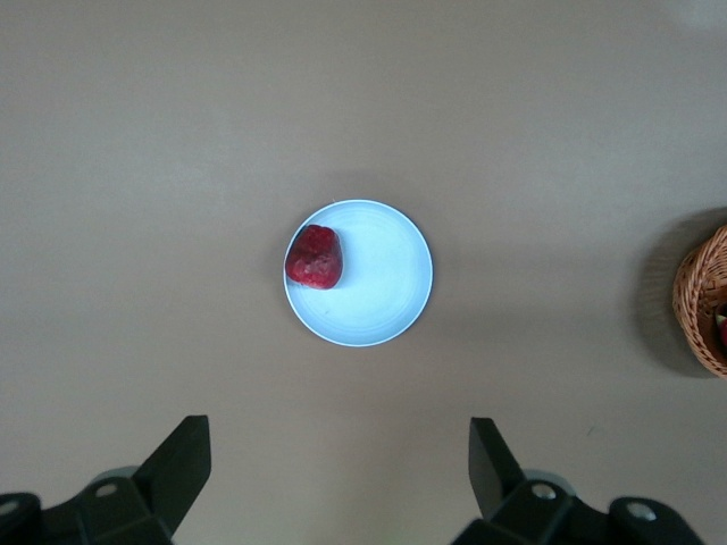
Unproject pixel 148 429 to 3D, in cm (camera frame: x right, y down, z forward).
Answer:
(-32.2, 22.4, 64.2)

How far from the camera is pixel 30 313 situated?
0.61 m

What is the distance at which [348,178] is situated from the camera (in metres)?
0.59

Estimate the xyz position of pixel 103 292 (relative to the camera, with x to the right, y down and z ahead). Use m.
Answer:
(-0.366, 0.021, 0.609)

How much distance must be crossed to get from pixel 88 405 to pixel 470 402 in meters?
0.56

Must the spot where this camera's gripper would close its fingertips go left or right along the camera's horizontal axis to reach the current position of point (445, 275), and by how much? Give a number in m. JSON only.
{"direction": "right", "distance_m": 0.121}

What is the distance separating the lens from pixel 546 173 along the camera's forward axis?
1.977 feet

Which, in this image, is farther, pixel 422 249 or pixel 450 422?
pixel 450 422

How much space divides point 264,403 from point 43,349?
0.32m

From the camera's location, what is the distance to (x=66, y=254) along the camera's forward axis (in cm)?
59.9

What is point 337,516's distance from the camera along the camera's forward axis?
2.210 ft

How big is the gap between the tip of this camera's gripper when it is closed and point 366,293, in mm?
450

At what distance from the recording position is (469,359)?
25.25 inches

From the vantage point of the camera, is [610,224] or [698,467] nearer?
[610,224]

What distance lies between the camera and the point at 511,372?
2.121 ft

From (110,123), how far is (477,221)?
19.98 inches

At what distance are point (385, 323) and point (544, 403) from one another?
27.4 cm

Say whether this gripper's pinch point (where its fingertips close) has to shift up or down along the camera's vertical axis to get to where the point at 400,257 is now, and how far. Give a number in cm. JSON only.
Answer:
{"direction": "up", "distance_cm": 9.0}

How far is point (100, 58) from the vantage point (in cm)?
56.1

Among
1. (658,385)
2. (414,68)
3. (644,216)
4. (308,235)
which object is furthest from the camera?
(658,385)

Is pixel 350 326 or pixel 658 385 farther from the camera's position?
pixel 658 385

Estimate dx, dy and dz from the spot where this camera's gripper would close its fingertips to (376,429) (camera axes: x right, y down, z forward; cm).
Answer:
(2.4, 16.4, 49.0)

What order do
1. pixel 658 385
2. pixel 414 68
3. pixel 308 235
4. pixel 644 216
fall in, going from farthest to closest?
pixel 658 385, pixel 644 216, pixel 414 68, pixel 308 235

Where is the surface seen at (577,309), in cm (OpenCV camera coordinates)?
(30.5, 4.6, 63.5)

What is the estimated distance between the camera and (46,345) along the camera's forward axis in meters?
0.62

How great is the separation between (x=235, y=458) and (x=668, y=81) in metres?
0.81

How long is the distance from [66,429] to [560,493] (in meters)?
0.74
